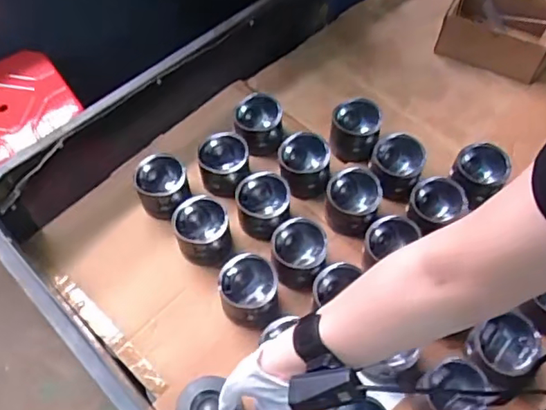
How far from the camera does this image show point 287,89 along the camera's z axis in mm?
1036

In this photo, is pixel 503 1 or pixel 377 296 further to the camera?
pixel 503 1

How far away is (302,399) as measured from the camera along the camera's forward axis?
512mm

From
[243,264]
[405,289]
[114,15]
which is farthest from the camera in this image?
[114,15]

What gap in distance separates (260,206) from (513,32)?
23.08 inches

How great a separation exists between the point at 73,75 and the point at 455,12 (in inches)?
35.76

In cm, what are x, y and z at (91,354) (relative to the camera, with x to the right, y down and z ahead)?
(-21.7, 17.9, 65.4)

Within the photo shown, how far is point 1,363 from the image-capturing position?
1332mm

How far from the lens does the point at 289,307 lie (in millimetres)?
838

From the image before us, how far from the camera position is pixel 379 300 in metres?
0.478

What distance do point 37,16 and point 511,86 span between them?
3.312ft

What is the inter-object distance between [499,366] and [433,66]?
0.606 metres

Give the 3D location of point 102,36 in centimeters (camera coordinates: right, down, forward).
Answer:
(-41.4, -40.8, 132.3)

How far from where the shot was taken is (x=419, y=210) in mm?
865

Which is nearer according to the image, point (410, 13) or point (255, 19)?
point (255, 19)

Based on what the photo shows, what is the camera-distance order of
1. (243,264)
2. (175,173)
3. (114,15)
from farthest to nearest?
1. (114,15)
2. (175,173)
3. (243,264)

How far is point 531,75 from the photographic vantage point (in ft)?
3.400

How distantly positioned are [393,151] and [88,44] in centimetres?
83.1

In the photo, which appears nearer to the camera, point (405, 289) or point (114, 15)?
point (405, 289)

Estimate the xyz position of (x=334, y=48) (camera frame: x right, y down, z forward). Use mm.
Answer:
(123, -313, 1100)

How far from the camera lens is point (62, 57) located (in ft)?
4.363

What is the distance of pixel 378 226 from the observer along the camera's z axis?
2.706 feet

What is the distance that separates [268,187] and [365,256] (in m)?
0.188
